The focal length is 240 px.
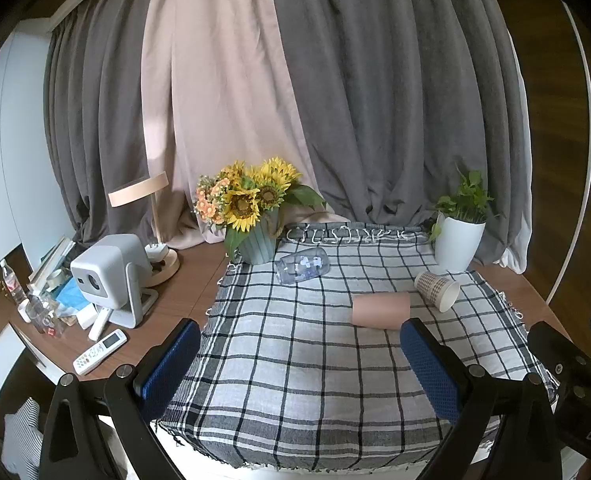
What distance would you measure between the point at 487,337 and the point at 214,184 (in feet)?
2.233

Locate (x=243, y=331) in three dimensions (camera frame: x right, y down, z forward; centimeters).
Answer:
(-10.3, 17.8, 44.2)

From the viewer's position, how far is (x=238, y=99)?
0.579 meters

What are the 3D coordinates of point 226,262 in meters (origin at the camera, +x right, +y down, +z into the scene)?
(-0.201, 0.065, 0.687)

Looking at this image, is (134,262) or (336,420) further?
(134,262)

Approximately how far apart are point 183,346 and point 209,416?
1.006 ft

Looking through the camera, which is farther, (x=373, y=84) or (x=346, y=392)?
(x=373, y=84)

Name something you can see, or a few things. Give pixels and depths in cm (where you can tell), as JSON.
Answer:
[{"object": "clear glass cup", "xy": [301, 264]}, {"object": "white projector", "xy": [110, 277], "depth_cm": 38.1}, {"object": "white potted plant", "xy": [458, 242], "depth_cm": 51.1}, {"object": "sunflower vase", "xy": [258, 248], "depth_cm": 63.4}, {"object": "remote", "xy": [100, 351]}, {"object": "patterned paper cup", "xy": [438, 290], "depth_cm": 43.0}]

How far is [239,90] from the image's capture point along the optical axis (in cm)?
56.7

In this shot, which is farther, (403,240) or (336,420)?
(403,240)

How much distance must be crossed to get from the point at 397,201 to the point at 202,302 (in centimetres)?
59.4

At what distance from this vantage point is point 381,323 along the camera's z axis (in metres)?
0.404

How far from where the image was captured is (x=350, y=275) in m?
0.588

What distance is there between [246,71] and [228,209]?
1.303ft

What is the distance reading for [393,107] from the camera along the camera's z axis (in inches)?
21.99

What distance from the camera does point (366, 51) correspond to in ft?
1.520

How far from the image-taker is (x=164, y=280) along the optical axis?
61.2 cm

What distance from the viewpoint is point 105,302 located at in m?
0.390
